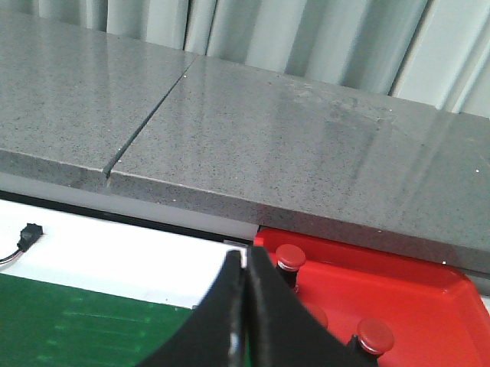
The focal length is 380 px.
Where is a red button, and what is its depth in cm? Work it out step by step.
Location: (377, 339)
Edge pixels: (358, 337), (393, 337)
Apparent span = 393 − 358 = 35 px
Real span ≈ 3.7 cm
Distance from the camera = focal length × real span / apparent span = 380 × 3.7 / 35 = 40.2 cm
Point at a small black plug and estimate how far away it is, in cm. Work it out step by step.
Location: (31, 233)
Edge pixels: (18, 247), (38, 225)
Apparent span = √((38 − 18)² + (247 − 225)²) = 30 px
Real span ≈ 3.8 cm
Distance from the camera = focal length × real span / apparent span = 380 × 3.8 / 30 = 48.1 cm
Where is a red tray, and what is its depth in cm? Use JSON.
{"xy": [431, 306], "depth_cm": 54.9}
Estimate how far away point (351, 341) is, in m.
0.42
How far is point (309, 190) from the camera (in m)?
0.58
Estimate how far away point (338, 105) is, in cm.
93.3
